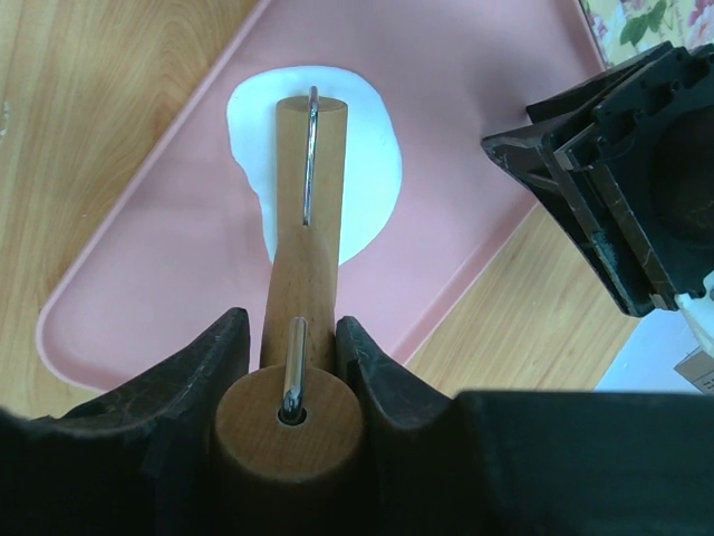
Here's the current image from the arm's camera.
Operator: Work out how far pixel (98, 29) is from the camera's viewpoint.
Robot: It's about 16.6 centimeters away.
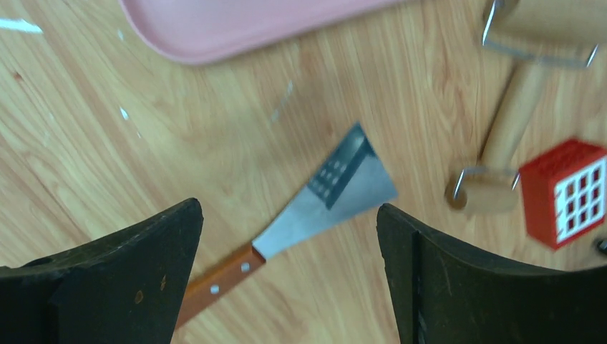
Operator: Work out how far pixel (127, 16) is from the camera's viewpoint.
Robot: It's about 17.2 centimeters away.
